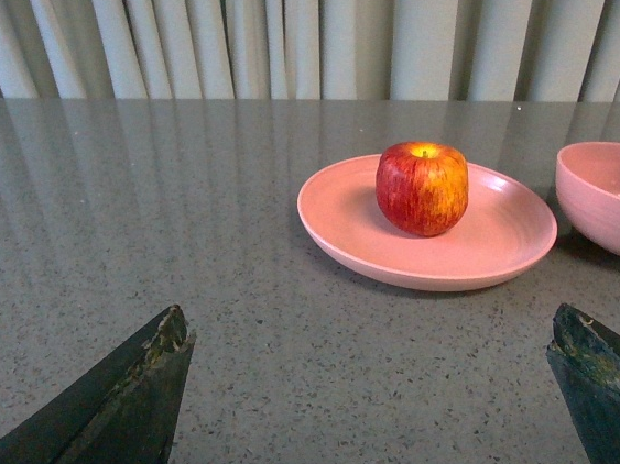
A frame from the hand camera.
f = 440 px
Measured against the plate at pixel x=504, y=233 and the bowl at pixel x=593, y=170, the gripper tips sit closer to the plate.
For alignment with the apple, the direction of travel is right.
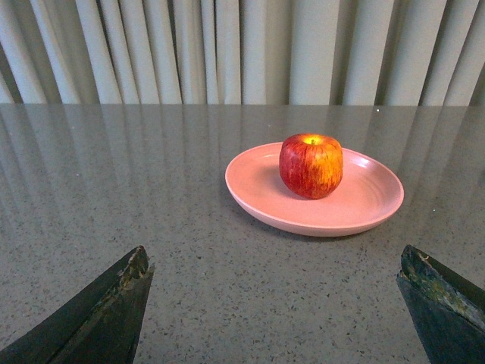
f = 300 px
Measured against the apple and the plate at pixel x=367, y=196, the gripper tips sit closer to the apple.
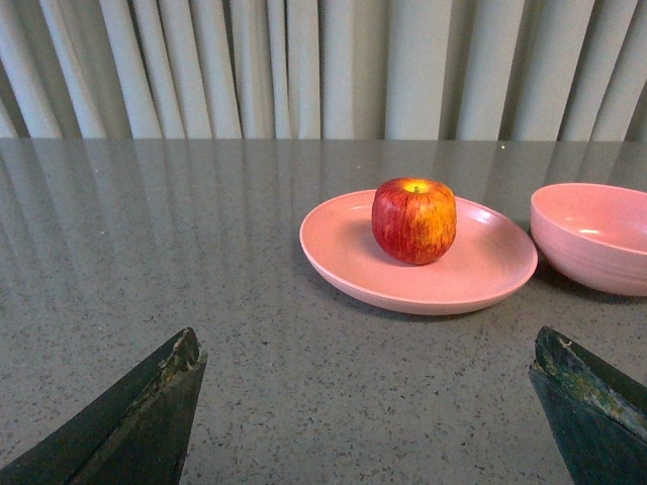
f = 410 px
Measured against the bowl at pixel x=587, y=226 and the apple, the gripper tips sit closer to the apple.
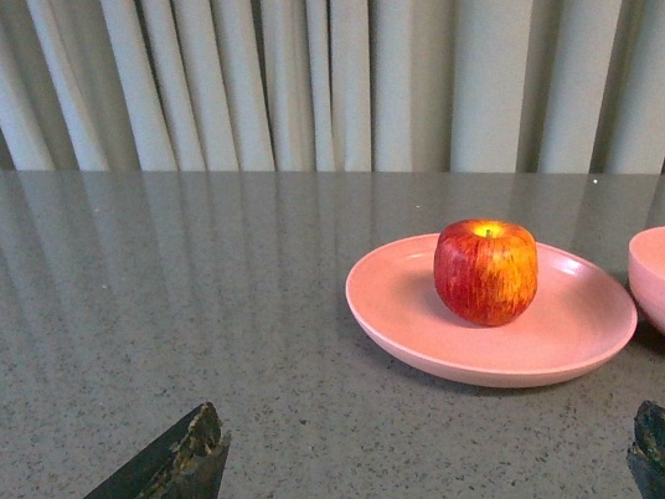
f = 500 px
Measured against the apple and the plate at pixel x=577, y=323, the gripper tips sit closer to the apple.
